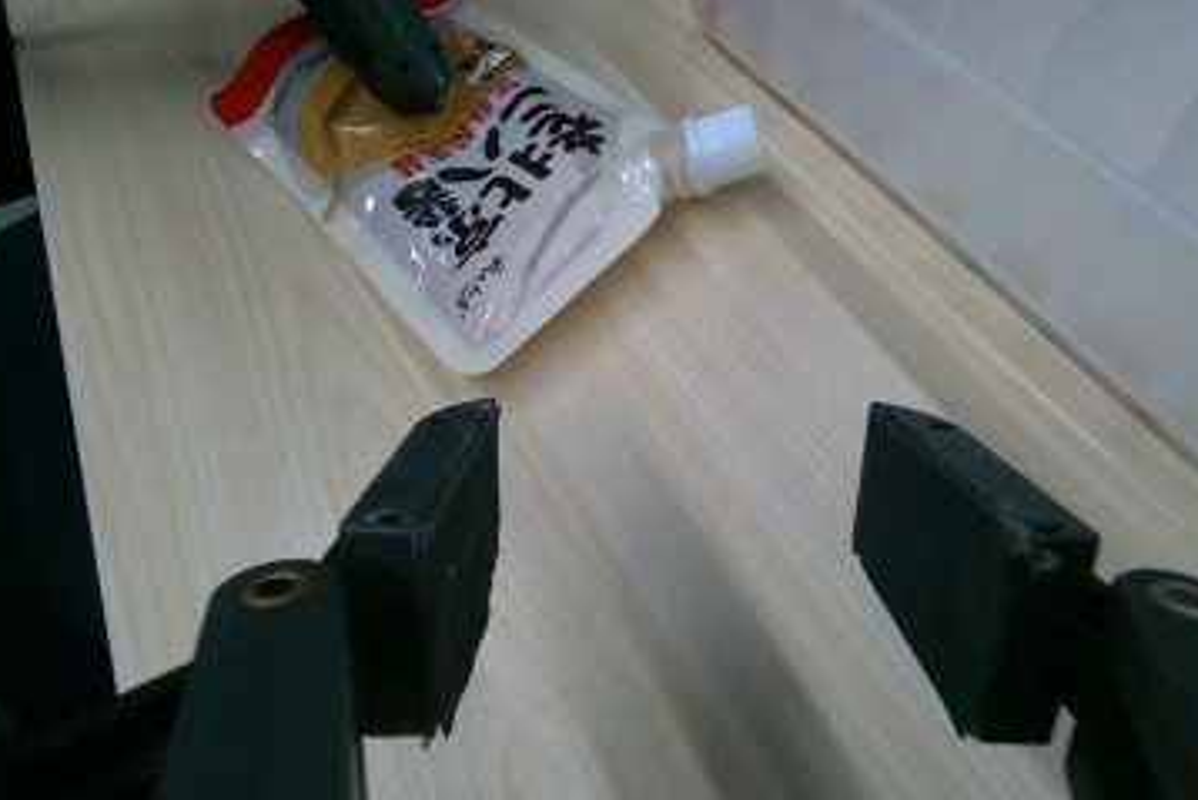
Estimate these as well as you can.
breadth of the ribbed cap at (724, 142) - 19 mm
